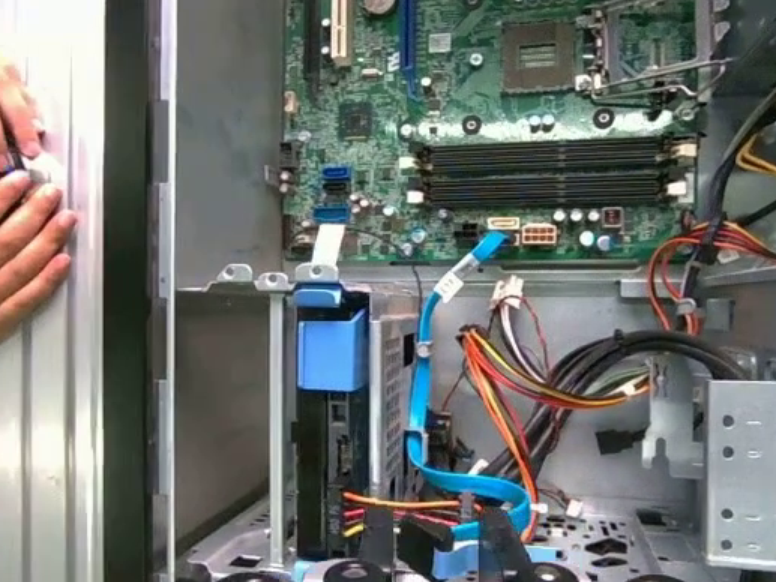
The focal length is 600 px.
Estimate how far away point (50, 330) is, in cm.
43.7
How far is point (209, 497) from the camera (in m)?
0.287
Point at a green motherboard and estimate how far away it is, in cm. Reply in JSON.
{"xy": [520, 87], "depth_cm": 34.0}
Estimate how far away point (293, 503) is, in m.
0.235
